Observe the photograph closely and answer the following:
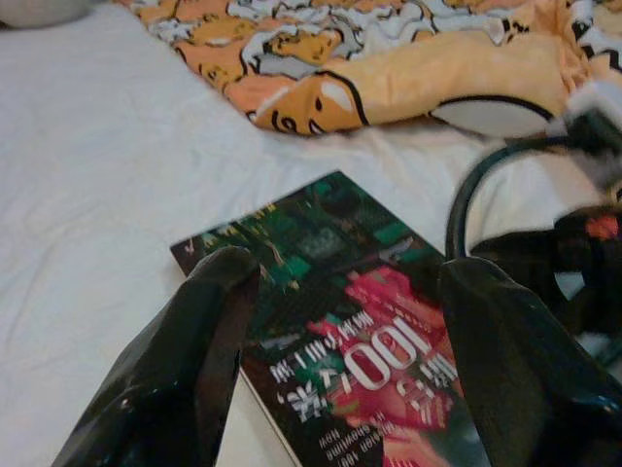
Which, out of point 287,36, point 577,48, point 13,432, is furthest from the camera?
point 287,36

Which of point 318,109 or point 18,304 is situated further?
point 318,109

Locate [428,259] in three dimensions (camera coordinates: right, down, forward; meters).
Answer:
(0.069, 0.016, 0.240)

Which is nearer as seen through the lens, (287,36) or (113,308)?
(113,308)

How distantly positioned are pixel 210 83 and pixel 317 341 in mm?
392

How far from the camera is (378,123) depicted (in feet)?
1.167

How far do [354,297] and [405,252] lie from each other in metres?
0.048

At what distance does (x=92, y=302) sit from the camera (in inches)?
9.57

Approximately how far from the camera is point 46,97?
503mm

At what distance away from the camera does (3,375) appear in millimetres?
210

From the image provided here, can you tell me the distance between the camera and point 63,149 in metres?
0.396

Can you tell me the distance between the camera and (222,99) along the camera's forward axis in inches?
17.75

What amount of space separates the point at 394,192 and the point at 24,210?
29.9 centimetres

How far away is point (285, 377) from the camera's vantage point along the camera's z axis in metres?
0.190

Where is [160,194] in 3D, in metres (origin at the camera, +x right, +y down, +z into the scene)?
(-0.127, -0.032, 0.324)

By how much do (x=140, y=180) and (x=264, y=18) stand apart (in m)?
0.445

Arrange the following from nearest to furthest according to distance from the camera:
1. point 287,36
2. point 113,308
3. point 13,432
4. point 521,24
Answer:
point 13,432, point 113,308, point 521,24, point 287,36

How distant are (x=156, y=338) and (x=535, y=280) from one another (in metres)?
0.186

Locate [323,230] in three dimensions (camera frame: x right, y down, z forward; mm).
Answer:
(5, -2, 261)

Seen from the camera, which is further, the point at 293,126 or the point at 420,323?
the point at 293,126

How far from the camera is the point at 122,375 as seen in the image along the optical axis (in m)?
0.061

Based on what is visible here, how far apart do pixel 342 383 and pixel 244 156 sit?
0.776 feet

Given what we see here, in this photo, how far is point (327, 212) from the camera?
0.272 meters
